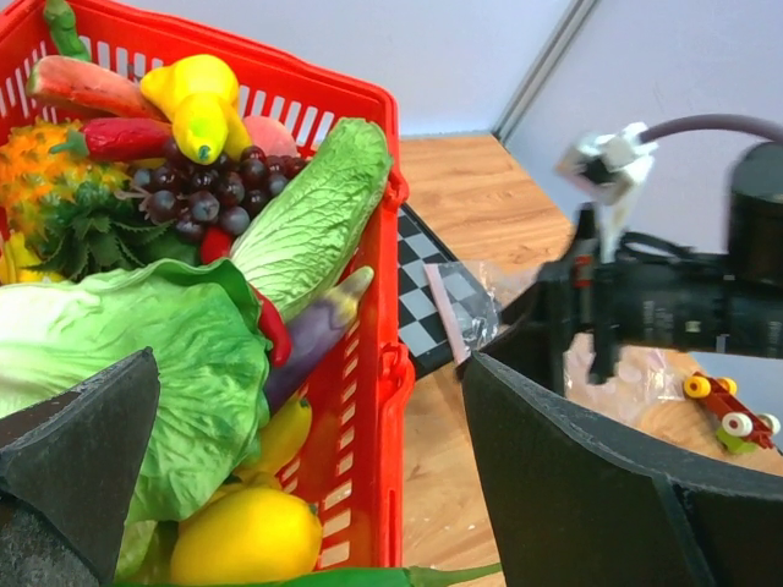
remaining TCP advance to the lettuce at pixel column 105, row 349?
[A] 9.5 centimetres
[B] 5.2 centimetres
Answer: B
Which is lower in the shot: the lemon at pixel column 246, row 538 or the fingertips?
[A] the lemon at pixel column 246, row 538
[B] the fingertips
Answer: A
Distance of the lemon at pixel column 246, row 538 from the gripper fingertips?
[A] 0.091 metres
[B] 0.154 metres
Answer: B
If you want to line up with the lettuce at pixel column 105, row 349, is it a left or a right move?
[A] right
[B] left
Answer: B
